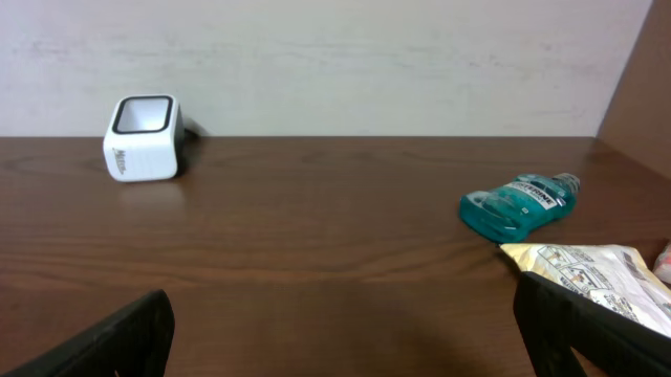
**Question:** gripper to the small white scanner at pixel (145, 131): go left or go right?
**Answer:** Left.

**Question:** From the tips of the fingers, how far is it to the packet at pixel (604, 272)? No need to be exact.
**Answer:** ~28 centimetres.

**Question:** if the hand moves 15 centimetres straight ahead, does it still fall short of the small white scanner at pixel (145, 131)
**Answer:** Yep.

**Question:** How far must I translate sideways so my jaws align with the teal mouthwash bottle at pixel (504, 213)? No need to be exact.
**Answer:** 18 centimetres to the right.

**Question:** How far is the teal mouthwash bottle at pixel (504, 213) from me, looking through this camera? No need to be exact.
**Answer:** ~37 centimetres.

